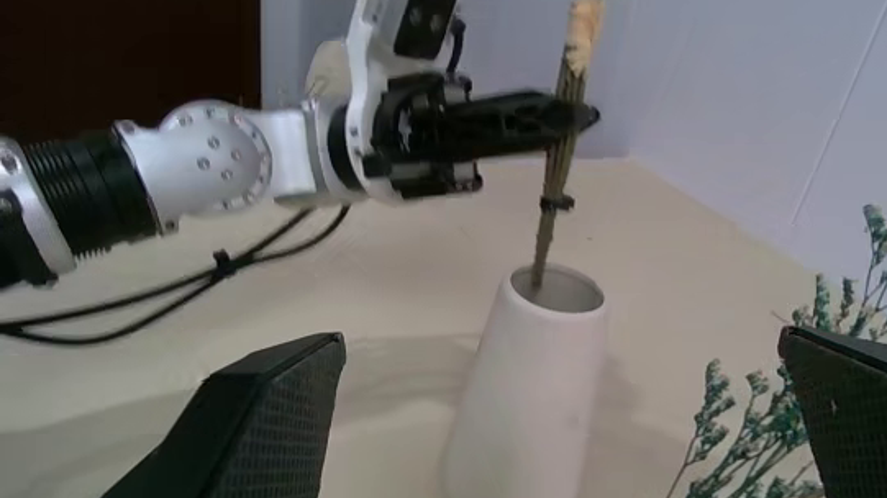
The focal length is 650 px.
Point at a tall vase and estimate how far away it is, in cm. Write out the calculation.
Position in the image: (512, 470)
Endpoints: (465, 383), (591, 414)
Span in pixels = sqrt((591 - 465)^2 + (414 - 383)^2) = 130 px
Physical span: about 6.9 cm
Distance = focal length * physical span / span in pixels = 650 * 6.9 / 130 = 34.5 cm
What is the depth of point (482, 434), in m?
0.34
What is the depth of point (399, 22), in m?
0.31
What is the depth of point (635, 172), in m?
0.97
